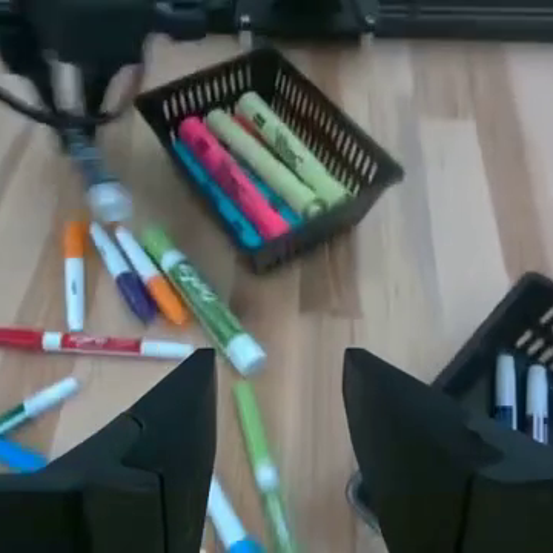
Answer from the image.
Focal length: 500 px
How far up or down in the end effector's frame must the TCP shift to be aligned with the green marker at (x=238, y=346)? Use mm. down: 78 millimetres
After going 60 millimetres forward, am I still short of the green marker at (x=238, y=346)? yes
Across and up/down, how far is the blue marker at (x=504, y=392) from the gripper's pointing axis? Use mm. right: 135 millimetres, then down: 94 millimetres
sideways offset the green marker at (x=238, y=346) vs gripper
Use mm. left: 7 millimetres
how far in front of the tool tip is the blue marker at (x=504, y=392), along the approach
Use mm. approx. 133 millimetres
